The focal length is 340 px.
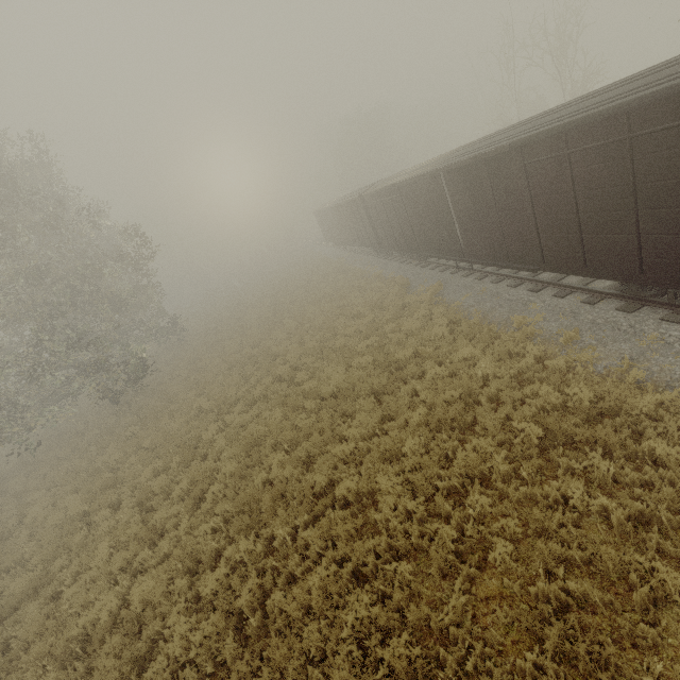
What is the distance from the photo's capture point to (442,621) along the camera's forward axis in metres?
5.01

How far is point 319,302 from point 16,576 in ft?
61.0

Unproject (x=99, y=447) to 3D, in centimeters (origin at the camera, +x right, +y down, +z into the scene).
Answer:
(-1169, 524, 1652)

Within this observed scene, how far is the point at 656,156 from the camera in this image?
6062 mm

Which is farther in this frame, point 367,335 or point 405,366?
point 367,335

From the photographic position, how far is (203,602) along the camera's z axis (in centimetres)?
716

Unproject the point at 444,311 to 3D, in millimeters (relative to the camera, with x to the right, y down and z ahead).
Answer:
(4300, -1157, 13969)

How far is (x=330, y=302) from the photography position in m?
21.7

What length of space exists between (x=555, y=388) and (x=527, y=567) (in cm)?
418

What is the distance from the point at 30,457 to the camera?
20438 mm

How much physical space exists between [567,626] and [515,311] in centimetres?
878

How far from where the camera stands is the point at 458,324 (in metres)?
12.6

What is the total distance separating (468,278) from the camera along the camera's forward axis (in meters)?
15.0

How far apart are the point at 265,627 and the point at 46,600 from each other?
7.18 meters

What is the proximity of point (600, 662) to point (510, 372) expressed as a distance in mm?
6069

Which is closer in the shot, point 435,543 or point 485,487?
point 435,543

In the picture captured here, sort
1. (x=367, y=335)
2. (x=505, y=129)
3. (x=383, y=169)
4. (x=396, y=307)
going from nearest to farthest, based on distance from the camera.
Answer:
(x=505, y=129), (x=367, y=335), (x=396, y=307), (x=383, y=169)

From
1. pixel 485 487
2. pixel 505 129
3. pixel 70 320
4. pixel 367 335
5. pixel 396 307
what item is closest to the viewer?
pixel 485 487

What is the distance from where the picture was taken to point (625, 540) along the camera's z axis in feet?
17.0

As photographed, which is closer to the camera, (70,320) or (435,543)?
(435,543)

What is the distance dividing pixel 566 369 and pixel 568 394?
0.90 metres

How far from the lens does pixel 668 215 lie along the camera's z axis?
6.32 metres
